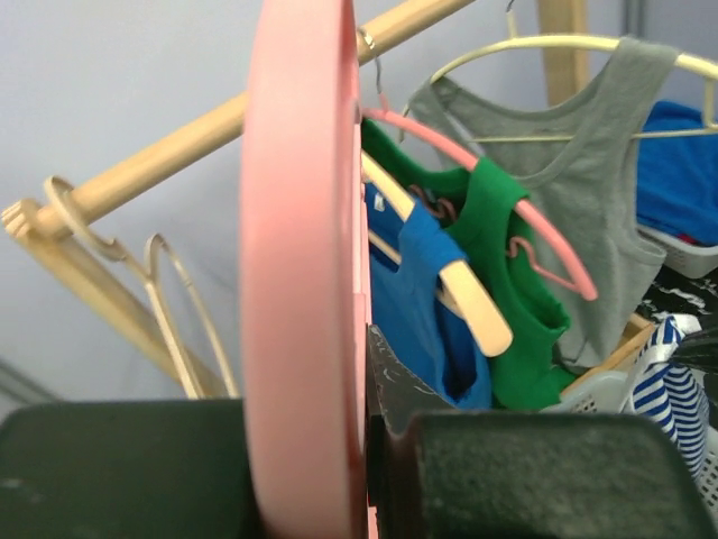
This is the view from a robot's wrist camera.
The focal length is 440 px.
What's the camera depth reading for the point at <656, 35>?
approximately 78.6 cm
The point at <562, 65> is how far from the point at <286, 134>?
approximately 51.7 cm
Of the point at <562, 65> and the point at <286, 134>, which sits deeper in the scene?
the point at <562, 65>
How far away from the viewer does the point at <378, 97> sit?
approximately 67.0 cm
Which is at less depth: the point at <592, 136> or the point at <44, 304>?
the point at <592, 136>
